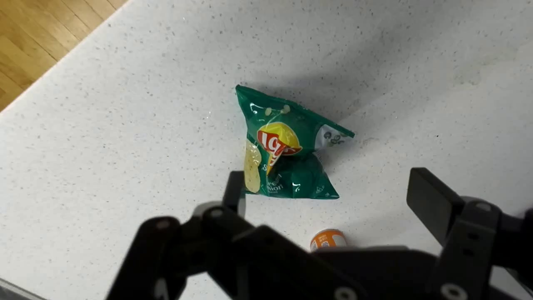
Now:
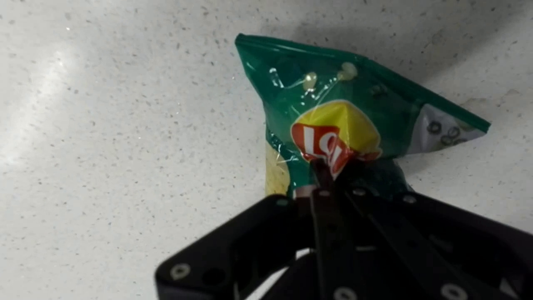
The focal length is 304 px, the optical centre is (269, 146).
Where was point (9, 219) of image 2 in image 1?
[70, 168]
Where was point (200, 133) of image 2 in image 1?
[217, 131]
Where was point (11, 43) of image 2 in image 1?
[124, 62]
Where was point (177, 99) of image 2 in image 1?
[209, 110]
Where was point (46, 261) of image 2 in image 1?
[82, 204]
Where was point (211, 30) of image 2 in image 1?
[239, 76]
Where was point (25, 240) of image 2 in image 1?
[74, 185]
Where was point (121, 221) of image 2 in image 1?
[148, 181]
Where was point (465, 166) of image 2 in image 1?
[365, 176]
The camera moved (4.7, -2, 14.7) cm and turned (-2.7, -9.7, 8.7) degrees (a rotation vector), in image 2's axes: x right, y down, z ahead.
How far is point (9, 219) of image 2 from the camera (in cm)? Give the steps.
In image 1: (70, 168)
Lens distortion: small
Corrected for the turn = (70, 168) rotated by (2.7, 9.7, -8.7) degrees = (141, 176)
Disparity in x = 141 - 9 = 132 px
Pixels from centre = 141 - 269 = -128 px
Depth = (focal length * move right - pixels from centre * move ahead) / disparity = (304 * 4.7 - (-128) * 14.7) / 132 = (1428.8 - (-1881.6)) / 132 = 3310.4 / 132 = 25.1 cm
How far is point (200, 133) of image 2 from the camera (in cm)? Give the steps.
In image 1: (217, 131)
Lens distortion: small
Corrected for the turn = (217, 131) rotated by (2.7, 9.7, -8.7) degrees = (266, 121)
Disparity in x = 266 - 200 = 66 px
Pixels from centre = 266 - 269 = -3 px
Depth = (focal length * move right - pixels from centre * move ahead) / disparity = (304 * 4.7 - (-3) * 14.7) / 66 = (1428.8 - (-44.1)) / 66 = 1472.9 / 66 = 22.3 cm
